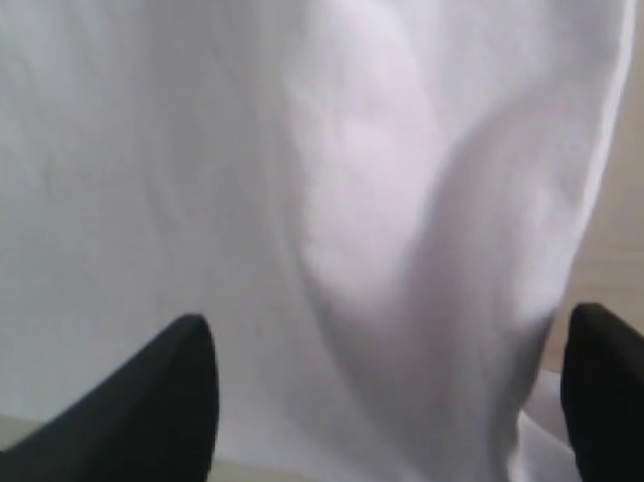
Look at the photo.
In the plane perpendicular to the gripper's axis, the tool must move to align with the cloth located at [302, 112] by 0.6 inches to the left and 1.8 inches up.
